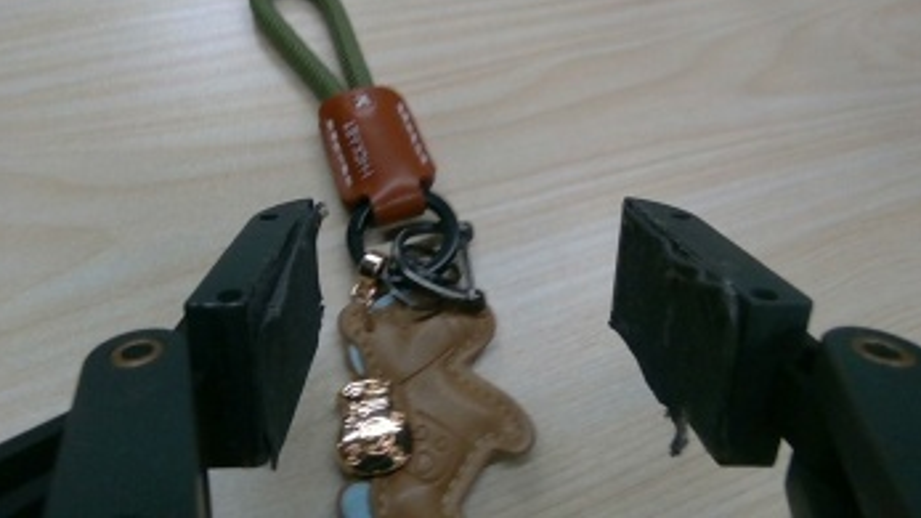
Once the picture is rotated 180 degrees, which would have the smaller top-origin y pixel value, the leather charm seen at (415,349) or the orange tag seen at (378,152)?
The leather charm
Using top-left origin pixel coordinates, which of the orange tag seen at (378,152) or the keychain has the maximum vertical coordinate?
The keychain
